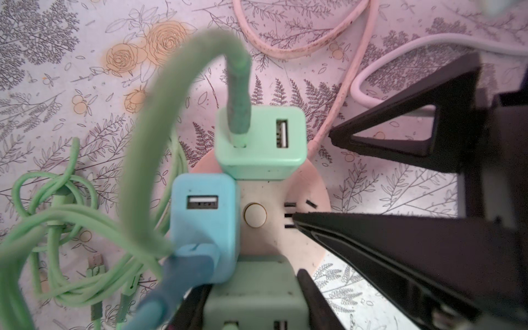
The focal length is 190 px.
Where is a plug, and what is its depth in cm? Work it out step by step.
Position in the image: (274, 153)
Edge pixels: (214, 143), (306, 143)
Apparent size = 306 - 214 = 92 px
Actual size ≈ 3.8 cm
Depth = focal length · actual size / apparent size = 190 · 3.8 / 92 = 7.8 cm
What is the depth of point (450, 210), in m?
0.153
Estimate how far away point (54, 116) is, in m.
0.149
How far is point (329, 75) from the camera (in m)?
0.163
